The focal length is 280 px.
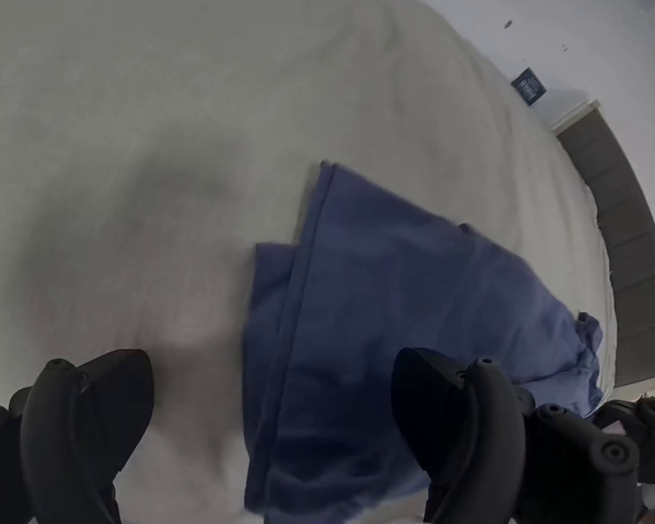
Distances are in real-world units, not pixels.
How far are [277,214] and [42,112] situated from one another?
5.01 inches

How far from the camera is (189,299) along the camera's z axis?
0.319 ft

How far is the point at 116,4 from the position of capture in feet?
0.315

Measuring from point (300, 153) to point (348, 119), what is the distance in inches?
2.06

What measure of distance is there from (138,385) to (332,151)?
146mm

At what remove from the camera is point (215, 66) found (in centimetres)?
12.5

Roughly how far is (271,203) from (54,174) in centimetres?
9.7

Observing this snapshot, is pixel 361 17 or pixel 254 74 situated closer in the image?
pixel 254 74

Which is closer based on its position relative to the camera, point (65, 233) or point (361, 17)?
point (65, 233)

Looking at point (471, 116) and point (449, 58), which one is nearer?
point (471, 116)

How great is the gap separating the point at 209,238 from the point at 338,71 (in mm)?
161

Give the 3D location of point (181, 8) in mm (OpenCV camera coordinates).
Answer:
(-93, -177, 123)

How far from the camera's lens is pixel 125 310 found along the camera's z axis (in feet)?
0.273

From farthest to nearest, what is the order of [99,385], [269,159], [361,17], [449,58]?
[449,58]
[361,17]
[269,159]
[99,385]

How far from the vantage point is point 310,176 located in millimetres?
138

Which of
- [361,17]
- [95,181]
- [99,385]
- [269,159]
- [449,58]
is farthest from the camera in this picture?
[449,58]

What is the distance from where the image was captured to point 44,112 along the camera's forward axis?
7.0 centimetres

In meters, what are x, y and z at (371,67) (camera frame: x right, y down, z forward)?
(0.045, -0.164, 0.205)

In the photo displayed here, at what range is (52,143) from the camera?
0.072 metres

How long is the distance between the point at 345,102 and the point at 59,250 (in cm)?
18.3

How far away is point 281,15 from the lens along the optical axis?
0.171 meters

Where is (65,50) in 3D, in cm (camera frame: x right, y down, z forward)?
(-13.9, -11.6, 7.6)

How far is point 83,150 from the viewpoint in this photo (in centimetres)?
8.0
